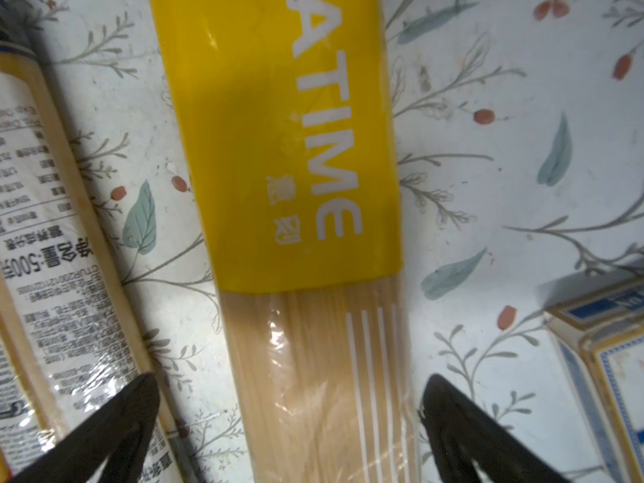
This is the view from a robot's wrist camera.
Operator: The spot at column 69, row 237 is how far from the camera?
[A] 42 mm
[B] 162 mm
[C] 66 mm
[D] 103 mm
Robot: D
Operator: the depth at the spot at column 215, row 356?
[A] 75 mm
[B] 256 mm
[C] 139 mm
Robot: C
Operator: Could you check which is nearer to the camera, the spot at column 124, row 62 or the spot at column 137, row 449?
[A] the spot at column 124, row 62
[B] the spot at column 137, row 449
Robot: B
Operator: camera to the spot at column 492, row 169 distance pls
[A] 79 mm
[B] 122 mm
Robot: B
